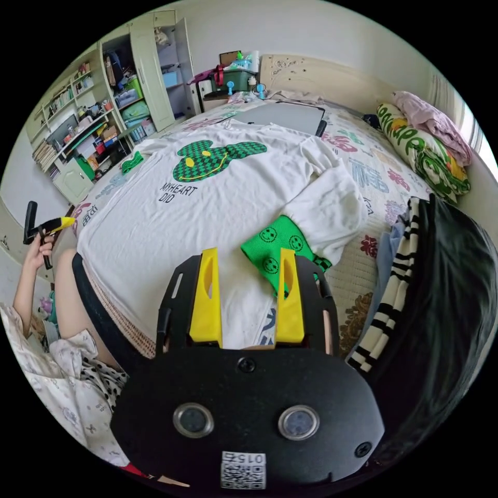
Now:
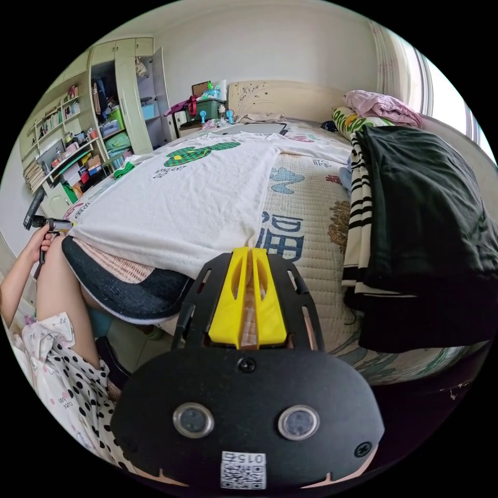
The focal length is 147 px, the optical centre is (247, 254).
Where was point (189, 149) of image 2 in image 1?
[205, 145]
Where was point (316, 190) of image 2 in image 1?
[342, 270]
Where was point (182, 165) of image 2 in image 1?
[192, 185]
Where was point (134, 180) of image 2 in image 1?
[140, 194]
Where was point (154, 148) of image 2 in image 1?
[175, 116]
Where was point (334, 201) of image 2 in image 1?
[356, 292]
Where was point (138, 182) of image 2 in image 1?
[143, 202]
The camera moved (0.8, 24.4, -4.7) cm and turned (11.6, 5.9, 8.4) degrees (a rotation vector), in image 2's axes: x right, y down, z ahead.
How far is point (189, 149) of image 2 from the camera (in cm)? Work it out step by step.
In image 1: (205, 145)
Lens distortion: too large to triangulate
Depth ≈ 66.8 cm
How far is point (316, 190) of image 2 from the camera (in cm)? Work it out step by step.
In image 1: (342, 270)
Lens distortion: too large to triangulate
Depth ≈ 35.9 cm
